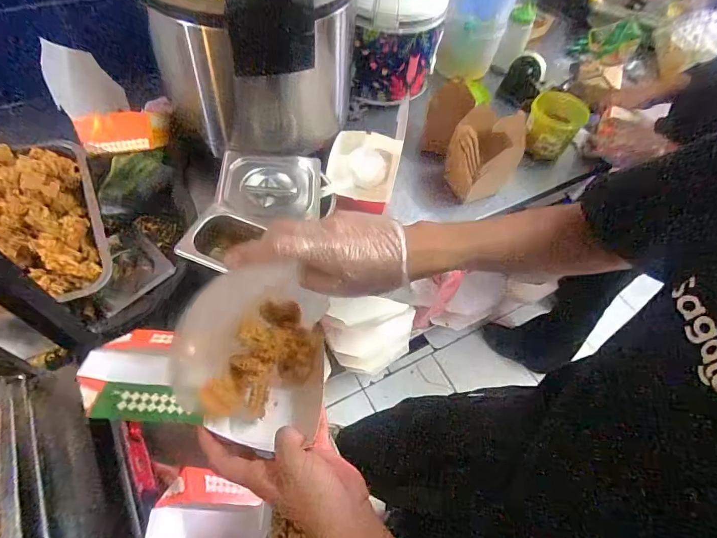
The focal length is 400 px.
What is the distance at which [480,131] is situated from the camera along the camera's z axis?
802mm

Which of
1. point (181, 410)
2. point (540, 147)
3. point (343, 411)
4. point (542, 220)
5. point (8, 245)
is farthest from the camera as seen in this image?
point (343, 411)

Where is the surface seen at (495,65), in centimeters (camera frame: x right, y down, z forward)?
(37.7, -56.0, 111.8)

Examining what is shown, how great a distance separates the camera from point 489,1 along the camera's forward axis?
36.27 inches

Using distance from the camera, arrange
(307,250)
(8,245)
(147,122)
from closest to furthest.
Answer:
1. (307,250)
2. (8,245)
3. (147,122)

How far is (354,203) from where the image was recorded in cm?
73.1

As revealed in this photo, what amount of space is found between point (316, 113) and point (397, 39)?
8.64 inches

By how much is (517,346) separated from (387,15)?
1150 millimetres

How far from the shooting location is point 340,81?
0.858 meters

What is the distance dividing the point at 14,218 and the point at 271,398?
1.413 ft

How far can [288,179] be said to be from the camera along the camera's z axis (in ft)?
2.367

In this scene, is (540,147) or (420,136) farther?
(420,136)

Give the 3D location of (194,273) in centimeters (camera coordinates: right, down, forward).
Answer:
(-25.0, 0.7, 60.9)

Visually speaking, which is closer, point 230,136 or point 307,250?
point 307,250

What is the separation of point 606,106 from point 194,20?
867mm

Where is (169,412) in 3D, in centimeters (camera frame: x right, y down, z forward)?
(-17.7, 13.5, 37.6)

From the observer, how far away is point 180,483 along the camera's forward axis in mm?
420

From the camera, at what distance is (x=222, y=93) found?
64.9 centimetres

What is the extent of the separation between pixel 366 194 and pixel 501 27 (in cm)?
54.3

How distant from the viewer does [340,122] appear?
0.936m

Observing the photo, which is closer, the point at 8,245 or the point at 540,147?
the point at 8,245

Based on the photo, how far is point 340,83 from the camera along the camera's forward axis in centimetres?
86.1

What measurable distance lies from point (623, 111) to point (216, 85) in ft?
2.784
